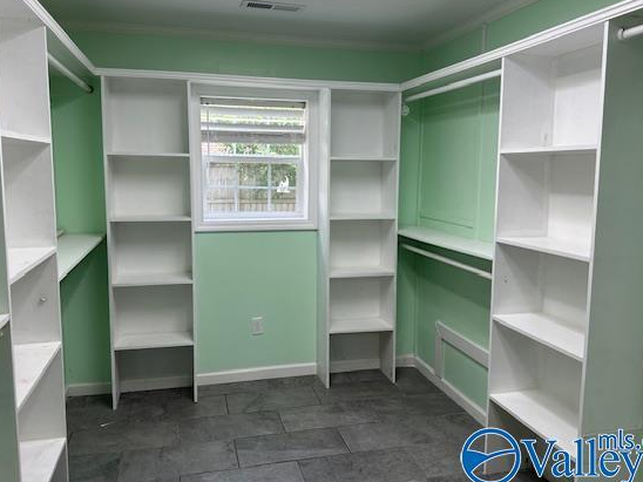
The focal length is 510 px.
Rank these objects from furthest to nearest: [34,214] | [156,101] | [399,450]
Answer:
[156,101] > [399,450] > [34,214]

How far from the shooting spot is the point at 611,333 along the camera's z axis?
2092 millimetres

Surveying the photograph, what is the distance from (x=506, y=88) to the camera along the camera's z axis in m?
2.48

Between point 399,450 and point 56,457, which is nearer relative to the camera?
point 56,457

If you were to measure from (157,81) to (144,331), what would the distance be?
175cm

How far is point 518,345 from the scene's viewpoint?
106 inches

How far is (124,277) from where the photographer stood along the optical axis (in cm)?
350

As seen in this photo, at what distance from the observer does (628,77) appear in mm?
1945

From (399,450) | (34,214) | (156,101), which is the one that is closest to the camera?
(34,214)

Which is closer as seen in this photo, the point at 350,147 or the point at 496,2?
the point at 496,2

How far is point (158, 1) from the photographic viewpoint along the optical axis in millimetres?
2947

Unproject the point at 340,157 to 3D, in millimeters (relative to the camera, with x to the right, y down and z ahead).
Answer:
(134, -580, 3547)

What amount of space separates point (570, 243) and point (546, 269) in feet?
0.88

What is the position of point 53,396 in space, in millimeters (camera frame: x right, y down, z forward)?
(-1149, 668, 2194)

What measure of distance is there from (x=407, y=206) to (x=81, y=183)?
2.42 metres

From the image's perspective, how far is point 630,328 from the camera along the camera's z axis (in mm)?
2117

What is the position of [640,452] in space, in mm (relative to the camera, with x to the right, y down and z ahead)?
(1341, 888, 2203)

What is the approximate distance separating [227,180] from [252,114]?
52cm

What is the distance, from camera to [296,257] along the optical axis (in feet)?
12.7

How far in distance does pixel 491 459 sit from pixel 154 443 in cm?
188

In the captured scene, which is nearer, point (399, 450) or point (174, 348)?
point (399, 450)

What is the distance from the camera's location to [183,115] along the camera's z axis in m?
3.53

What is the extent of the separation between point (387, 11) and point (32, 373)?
272cm
